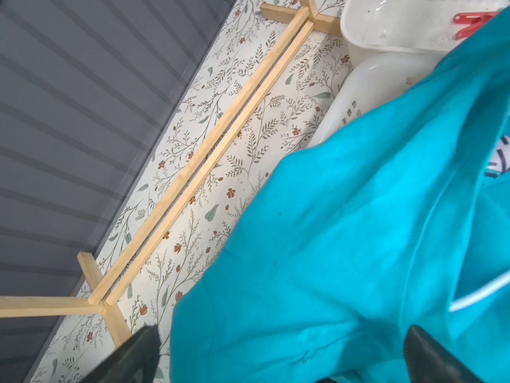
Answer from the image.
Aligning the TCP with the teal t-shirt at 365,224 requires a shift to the right.
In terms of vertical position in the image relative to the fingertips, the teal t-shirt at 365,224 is further up.
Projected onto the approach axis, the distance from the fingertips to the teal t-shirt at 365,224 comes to 5 centimeters.
